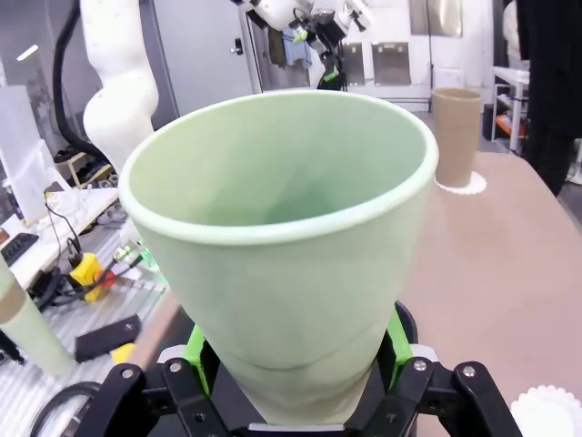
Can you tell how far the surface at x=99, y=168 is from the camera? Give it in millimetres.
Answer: 2591 millimetres
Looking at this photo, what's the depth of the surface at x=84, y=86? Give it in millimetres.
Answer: 2774 millimetres
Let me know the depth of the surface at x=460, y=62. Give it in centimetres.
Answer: 301.2 centimetres
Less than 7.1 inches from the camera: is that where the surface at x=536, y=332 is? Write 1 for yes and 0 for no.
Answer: 0
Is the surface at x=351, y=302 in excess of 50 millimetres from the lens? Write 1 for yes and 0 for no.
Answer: 1
